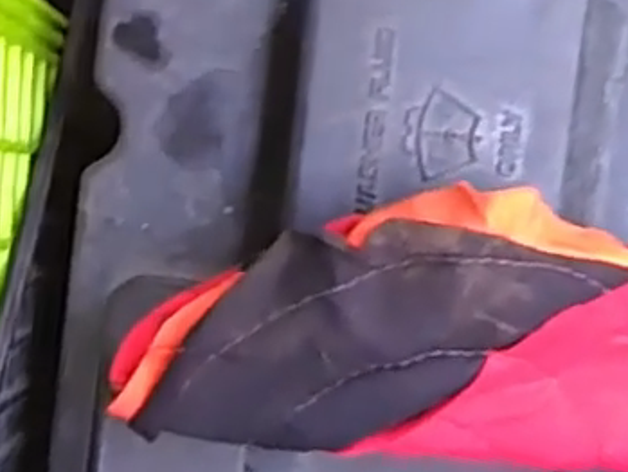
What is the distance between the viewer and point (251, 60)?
1.027 ft

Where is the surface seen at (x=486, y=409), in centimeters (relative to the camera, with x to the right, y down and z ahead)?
(4.8, 4.8, 27.9)

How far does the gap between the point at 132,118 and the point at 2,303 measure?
7.1cm

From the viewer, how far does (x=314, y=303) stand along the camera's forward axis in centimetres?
25.2

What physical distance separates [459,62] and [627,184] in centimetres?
7.6

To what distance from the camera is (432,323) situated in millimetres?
252

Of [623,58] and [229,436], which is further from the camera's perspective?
[623,58]

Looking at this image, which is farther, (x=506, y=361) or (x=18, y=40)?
(x=18, y=40)

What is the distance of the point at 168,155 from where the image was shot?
30.9 centimetres

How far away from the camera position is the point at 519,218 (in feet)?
0.836

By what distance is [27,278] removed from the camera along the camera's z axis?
0.321 meters

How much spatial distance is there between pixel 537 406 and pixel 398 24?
115mm

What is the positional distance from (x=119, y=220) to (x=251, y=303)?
7.4 centimetres

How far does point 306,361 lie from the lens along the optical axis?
0.257 metres

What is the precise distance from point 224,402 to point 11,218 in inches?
4.23

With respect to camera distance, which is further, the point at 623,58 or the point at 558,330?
the point at 623,58

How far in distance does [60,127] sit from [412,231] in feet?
0.525

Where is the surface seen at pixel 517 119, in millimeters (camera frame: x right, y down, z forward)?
(58, -33, 290)

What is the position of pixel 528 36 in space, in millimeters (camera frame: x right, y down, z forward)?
(62, -57, 290)

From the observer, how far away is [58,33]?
14.54 inches

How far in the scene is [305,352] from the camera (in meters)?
0.256
